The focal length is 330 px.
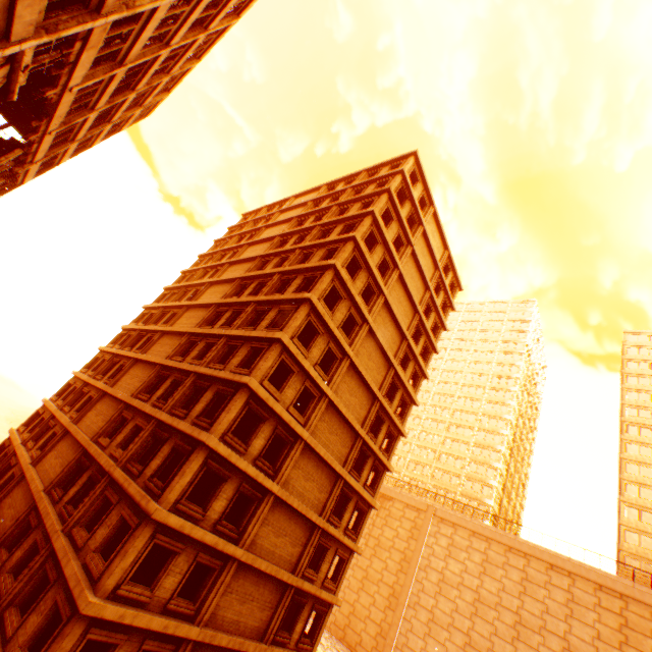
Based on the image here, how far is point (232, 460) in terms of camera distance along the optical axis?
1488cm

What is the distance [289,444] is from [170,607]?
26.3ft

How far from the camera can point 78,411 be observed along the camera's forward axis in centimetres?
2466

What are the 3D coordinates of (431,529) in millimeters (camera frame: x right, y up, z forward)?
(13877, -26749, 42906)

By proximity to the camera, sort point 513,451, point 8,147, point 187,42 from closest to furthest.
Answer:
1. point 187,42
2. point 8,147
3. point 513,451

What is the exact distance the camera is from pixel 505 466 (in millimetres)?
56188

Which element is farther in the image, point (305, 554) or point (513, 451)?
point (513, 451)

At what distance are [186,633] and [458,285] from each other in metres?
34.7

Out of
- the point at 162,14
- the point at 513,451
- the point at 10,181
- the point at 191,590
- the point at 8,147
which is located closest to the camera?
the point at 162,14

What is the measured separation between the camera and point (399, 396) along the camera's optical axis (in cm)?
2695

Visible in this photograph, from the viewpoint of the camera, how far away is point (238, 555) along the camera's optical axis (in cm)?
1521

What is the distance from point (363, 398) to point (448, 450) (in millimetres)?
43629

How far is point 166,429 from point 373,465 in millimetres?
14626

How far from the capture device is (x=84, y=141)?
23953 mm

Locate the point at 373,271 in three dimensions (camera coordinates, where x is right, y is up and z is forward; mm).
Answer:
(3347, 3851, 23031)

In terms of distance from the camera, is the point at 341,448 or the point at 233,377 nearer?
the point at 233,377

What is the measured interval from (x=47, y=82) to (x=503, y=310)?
80.3 metres

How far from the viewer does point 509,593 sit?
35156mm

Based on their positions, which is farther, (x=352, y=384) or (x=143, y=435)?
(x=352, y=384)

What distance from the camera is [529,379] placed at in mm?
69000

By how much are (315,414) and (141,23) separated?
19492 mm

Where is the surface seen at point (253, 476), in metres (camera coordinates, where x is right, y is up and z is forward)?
(-3.51, -7.25, 15.73)

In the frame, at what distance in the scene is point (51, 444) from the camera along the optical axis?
22.0m
